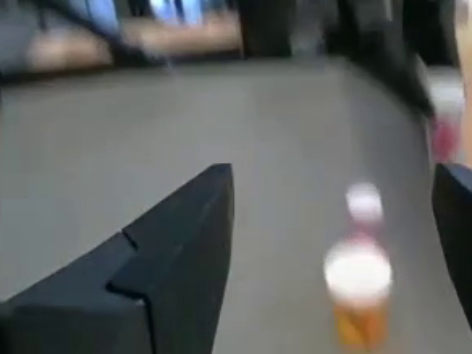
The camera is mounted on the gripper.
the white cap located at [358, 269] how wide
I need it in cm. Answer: 4.4cm
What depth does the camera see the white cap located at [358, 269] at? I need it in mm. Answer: 356mm
